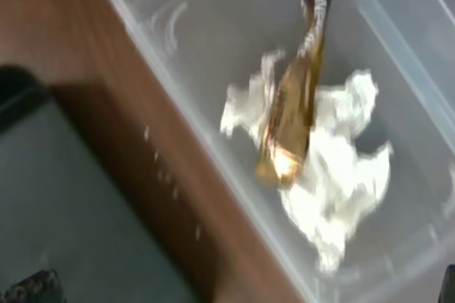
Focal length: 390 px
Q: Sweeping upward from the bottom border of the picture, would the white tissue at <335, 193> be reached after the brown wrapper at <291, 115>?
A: no
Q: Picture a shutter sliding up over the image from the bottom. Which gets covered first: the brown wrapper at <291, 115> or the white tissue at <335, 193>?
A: the white tissue
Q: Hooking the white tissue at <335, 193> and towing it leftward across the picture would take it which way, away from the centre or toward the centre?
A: toward the centre
